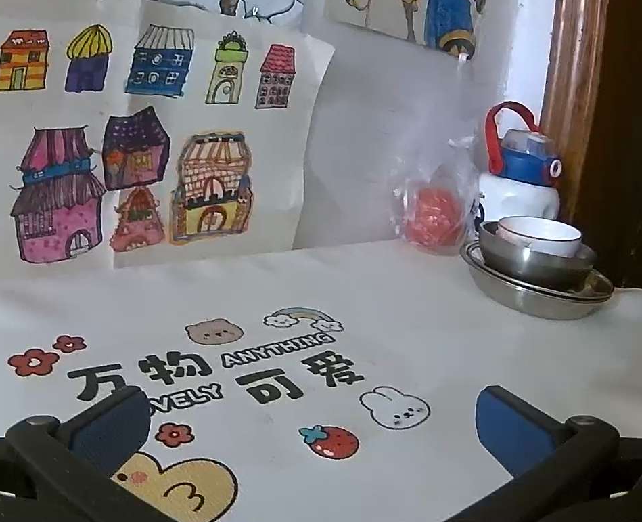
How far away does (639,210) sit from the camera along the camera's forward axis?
749 mm

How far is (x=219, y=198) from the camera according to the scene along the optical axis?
1.508 ft

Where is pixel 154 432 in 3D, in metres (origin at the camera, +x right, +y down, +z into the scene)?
(-0.084, 0.087, 0.237)

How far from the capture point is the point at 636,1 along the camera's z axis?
576mm

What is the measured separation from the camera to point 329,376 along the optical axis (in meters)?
0.312

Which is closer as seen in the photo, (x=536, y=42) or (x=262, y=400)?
(x=262, y=400)

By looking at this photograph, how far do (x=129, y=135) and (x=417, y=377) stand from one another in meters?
0.291

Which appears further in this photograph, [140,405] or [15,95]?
[15,95]

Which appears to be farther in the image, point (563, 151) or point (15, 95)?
point (563, 151)

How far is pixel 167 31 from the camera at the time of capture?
0.377 metres

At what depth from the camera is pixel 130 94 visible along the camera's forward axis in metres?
0.375

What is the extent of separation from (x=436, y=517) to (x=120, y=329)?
0.233 metres

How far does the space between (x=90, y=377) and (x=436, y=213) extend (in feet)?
1.370

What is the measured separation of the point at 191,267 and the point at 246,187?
0.093 meters

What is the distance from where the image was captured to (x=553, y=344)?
15.35 inches

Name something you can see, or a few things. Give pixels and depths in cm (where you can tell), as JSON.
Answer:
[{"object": "white cloth", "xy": [375, 344], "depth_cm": 35.9}, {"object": "red handle", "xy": [493, 137], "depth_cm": 56.9}, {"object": "steel plate", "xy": [544, 295], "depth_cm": 42.2}, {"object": "white bowl", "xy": [541, 236]}]

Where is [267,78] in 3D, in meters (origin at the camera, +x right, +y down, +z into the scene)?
(-0.049, -0.170, 0.451)

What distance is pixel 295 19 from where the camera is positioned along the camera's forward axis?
444mm
